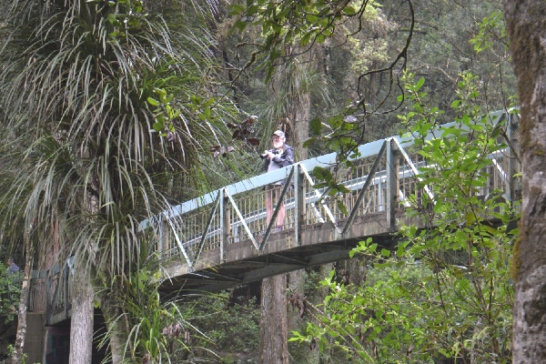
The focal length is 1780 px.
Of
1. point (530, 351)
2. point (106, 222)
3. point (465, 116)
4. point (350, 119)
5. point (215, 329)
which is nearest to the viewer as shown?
point (530, 351)

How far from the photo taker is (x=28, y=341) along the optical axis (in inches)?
1214

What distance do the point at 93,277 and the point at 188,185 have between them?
4.24ft

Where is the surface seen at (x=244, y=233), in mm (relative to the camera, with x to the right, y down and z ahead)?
(-319, 573, 19812)

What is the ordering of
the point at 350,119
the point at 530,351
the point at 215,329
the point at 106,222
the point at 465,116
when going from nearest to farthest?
1. the point at 530,351
2. the point at 350,119
3. the point at 465,116
4. the point at 106,222
5. the point at 215,329

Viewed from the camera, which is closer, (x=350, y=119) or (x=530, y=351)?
(x=530, y=351)

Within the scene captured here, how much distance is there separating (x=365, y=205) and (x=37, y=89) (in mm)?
6481

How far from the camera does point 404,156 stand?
15.5 metres

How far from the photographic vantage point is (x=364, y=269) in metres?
29.2

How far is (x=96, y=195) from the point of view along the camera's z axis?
12.6 meters

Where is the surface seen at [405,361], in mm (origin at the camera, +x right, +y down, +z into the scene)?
(785, 1066, 10547)

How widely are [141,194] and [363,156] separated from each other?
3.83m

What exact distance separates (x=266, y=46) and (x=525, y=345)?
3.49 meters

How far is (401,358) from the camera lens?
10648 millimetres

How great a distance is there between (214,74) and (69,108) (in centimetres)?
288

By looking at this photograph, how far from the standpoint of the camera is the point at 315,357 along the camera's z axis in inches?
1323

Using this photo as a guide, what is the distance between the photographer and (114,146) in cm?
1259

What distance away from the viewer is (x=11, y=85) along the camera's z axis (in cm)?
1278

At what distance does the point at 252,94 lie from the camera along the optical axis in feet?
139

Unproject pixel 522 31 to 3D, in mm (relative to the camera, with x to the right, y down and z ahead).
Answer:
(579, -349, 4125)

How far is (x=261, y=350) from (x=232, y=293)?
775cm

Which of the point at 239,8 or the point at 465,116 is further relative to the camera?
the point at 465,116

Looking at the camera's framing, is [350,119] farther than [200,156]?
No
